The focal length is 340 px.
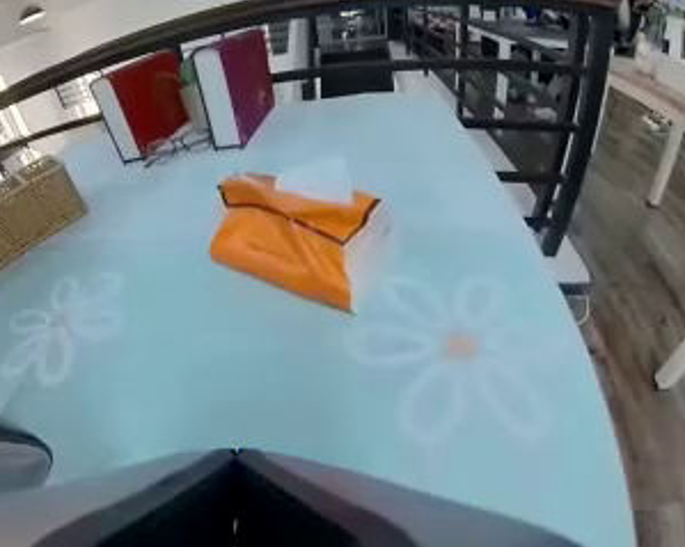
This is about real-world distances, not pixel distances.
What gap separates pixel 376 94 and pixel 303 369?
0.682 metres

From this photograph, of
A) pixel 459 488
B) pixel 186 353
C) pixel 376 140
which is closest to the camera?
pixel 459 488

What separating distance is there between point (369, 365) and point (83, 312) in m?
0.282

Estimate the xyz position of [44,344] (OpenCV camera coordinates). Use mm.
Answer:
(-284, 70, 250)

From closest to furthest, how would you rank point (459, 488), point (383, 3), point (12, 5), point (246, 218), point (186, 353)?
point (459, 488)
point (186, 353)
point (246, 218)
point (383, 3)
point (12, 5)

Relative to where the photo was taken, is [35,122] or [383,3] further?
[35,122]

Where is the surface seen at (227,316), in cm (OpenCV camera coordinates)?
(-9.5, 3.7, 27.8)

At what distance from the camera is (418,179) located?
43.8 centimetres

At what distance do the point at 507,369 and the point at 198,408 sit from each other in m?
0.216

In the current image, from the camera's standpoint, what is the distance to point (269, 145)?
22.04 inches

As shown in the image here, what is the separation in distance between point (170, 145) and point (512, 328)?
2.129ft

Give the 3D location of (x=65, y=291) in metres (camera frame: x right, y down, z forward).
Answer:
(-0.308, 0.020, 0.307)

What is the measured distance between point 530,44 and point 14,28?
677.3cm

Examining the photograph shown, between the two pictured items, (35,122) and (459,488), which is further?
(35,122)

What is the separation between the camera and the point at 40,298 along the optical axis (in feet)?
0.977

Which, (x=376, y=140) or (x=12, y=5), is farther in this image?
(x=12, y=5)

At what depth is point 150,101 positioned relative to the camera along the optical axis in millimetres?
571

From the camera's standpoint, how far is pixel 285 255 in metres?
0.281

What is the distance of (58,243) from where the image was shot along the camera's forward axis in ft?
1.255

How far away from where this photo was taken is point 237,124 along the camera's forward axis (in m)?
0.528

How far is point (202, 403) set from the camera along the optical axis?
217 millimetres

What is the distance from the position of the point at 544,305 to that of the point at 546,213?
130.1cm

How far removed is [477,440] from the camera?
0.661 feet
